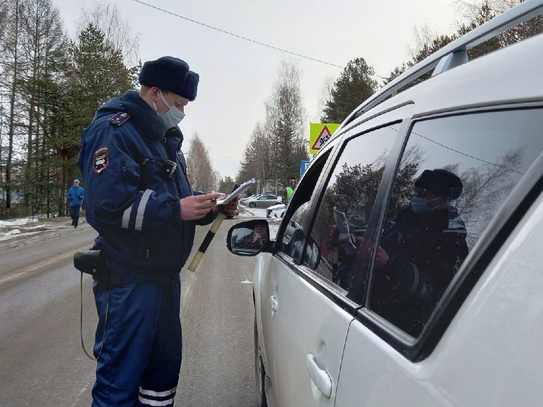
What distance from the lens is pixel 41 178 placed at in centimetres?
2718

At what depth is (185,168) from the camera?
279 cm

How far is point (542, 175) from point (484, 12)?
14136mm

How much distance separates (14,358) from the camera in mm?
4033

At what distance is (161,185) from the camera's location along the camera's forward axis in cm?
232

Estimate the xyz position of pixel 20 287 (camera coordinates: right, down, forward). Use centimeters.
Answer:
(-359, 120, 688)

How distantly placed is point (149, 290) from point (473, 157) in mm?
1635

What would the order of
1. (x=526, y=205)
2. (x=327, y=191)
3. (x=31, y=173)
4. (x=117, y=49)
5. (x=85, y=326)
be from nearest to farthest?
(x=526, y=205) < (x=327, y=191) < (x=85, y=326) < (x=31, y=173) < (x=117, y=49)

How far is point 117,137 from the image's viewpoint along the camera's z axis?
2162 mm

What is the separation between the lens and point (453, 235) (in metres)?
1.04

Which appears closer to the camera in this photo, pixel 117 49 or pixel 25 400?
pixel 25 400

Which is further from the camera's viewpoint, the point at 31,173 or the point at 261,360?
the point at 31,173

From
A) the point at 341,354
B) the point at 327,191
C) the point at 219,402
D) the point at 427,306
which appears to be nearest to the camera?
the point at 427,306

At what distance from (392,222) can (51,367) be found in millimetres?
3521

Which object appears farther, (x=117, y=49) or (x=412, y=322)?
(x=117, y=49)

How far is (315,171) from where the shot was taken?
2.53m

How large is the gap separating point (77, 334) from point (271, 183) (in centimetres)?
7004

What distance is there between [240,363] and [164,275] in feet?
6.37

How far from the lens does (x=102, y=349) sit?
218 centimetres

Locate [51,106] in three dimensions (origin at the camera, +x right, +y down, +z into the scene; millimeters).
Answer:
(-12257, -5395, 26774)

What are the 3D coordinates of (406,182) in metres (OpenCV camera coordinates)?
(0.36, -0.06, 1.27)

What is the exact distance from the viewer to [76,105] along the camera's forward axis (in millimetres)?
27723

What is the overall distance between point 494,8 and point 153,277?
38.6ft
